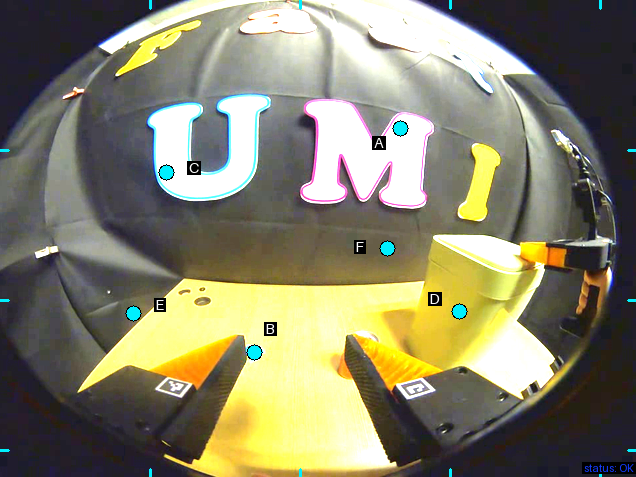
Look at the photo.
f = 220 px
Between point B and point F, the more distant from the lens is point F.
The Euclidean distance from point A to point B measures 72.5 centimetres.
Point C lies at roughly 42.6 centimetres from the camera.
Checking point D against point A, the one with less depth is point D.
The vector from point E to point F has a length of 90.7 centimetres.
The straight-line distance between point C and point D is 72.2 centimetres.
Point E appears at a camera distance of 49.1 centimetres.
